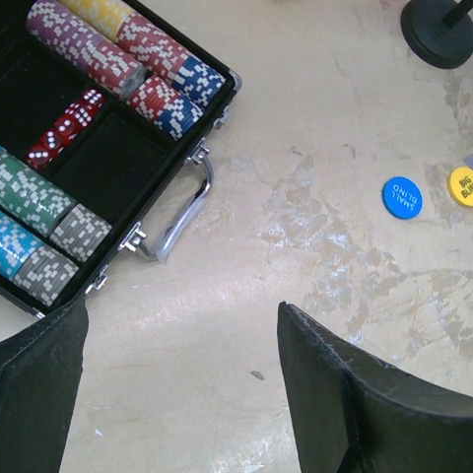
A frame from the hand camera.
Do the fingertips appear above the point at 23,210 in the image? no
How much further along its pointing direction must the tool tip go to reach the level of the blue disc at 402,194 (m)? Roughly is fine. 0.28
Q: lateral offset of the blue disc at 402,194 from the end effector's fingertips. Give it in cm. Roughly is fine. 23 right
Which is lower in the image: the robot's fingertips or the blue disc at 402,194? the robot's fingertips
